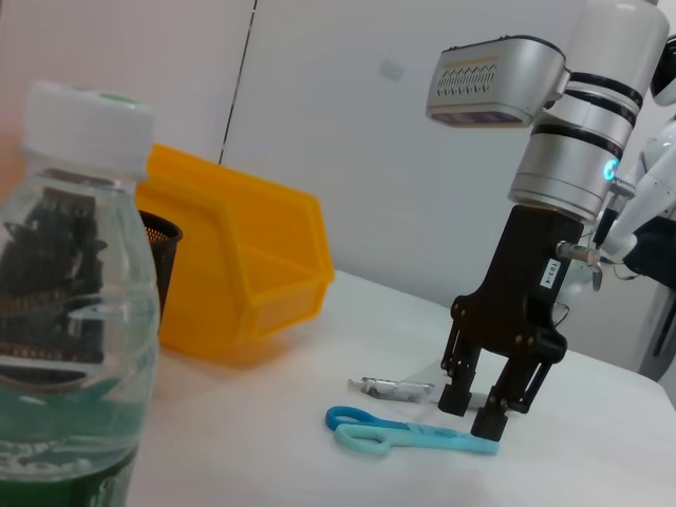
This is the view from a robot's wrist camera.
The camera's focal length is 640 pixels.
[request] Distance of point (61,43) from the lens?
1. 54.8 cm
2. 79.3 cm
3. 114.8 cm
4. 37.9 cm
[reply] 1.
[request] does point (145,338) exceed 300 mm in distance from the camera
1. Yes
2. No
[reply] 2.
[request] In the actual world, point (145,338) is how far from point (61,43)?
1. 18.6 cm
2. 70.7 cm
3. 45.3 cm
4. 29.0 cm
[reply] 3.
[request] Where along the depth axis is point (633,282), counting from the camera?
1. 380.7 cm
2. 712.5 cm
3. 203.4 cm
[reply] 3.
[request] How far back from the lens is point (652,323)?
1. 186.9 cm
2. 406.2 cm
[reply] 1.
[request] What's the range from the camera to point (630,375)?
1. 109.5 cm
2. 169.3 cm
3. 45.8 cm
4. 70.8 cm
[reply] 4.
